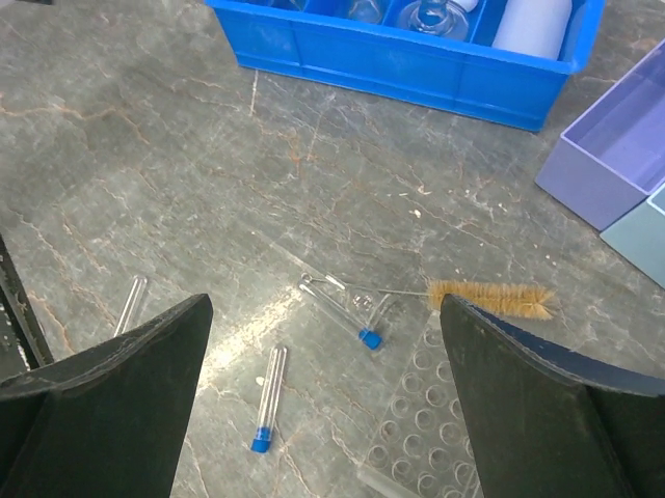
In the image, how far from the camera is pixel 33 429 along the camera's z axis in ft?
0.199

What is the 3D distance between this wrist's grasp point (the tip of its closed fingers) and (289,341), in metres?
0.213

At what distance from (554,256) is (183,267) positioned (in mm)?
335

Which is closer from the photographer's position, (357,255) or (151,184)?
(357,255)

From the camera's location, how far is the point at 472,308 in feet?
0.411

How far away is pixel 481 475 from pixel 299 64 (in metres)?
0.414

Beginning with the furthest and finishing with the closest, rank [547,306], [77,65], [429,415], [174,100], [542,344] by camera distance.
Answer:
[77,65] > [174,100] > [547,306] > [429,415] > [542,344]

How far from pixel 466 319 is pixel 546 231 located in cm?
27.6

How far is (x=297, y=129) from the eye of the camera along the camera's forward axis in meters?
0.425

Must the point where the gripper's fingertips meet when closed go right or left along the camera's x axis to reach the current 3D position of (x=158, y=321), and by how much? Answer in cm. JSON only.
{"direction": "left", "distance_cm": 4.7}

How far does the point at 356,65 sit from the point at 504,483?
384 mm

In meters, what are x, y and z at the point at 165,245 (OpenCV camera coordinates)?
(-0.162, -0.004, 0.399)

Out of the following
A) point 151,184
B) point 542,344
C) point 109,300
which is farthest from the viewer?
point 151,184

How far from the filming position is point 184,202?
41.3cm

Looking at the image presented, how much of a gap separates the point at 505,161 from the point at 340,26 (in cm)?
19.4

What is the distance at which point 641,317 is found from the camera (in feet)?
1.051

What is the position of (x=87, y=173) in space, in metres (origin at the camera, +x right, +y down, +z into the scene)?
(-0.266, -0.084, 0.442)

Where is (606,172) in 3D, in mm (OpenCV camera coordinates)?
(201, -56, 294)

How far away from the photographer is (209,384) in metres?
0.347

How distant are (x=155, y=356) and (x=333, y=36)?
0.353 m

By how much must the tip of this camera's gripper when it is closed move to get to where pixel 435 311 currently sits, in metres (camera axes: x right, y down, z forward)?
(0.090, 0.031, 0.191)

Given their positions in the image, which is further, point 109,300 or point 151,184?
point 151,184

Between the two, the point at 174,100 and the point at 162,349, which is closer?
the point at 162,349

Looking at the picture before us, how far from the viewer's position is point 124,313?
1.244 feet

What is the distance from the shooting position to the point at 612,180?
293 millimetres

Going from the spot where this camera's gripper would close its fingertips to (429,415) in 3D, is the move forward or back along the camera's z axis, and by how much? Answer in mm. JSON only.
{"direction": "forward", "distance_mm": 163}

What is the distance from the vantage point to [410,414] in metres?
0.316
